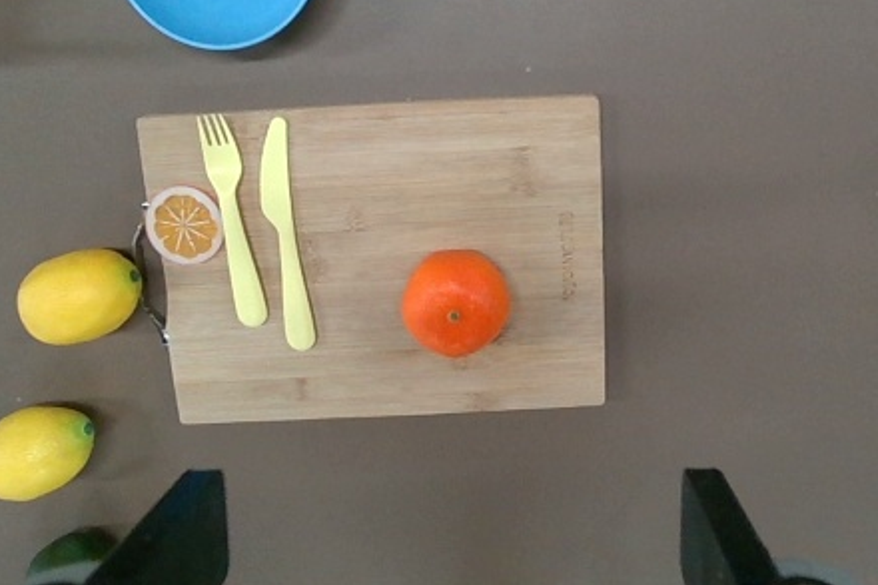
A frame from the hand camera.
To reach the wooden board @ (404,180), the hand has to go left.
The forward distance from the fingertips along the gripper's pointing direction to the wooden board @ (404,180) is 39.9 centimetres.
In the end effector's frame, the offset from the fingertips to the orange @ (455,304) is 2.3 centimetres left, 4.2 centimetres down and 35.1 centimetres forward.
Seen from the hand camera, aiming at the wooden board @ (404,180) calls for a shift up.
